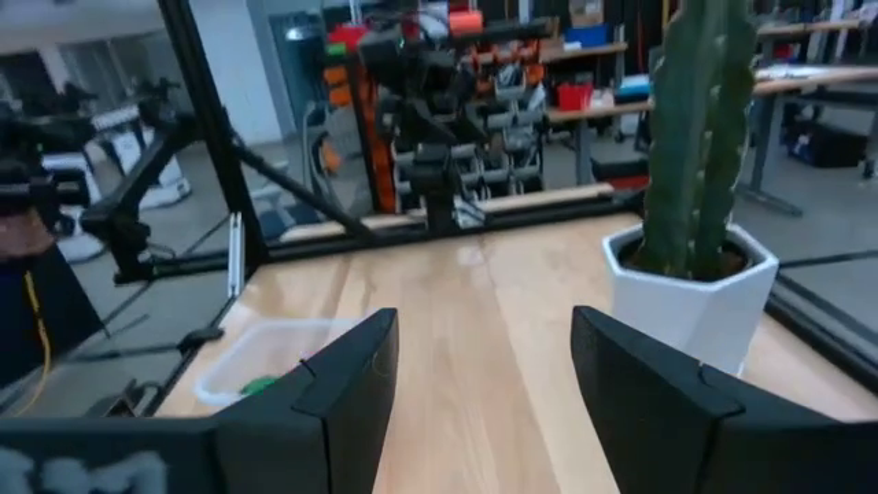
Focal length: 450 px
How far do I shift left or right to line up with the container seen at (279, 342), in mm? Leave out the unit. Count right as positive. -186
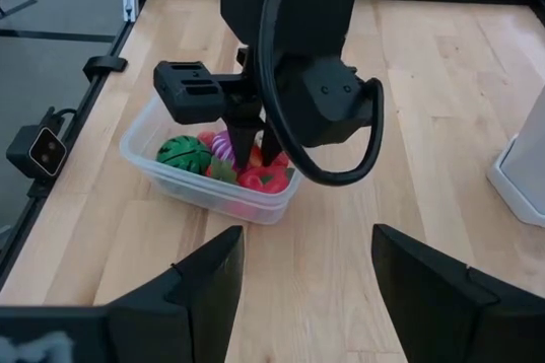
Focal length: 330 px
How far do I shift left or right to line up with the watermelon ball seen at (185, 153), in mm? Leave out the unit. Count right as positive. -99
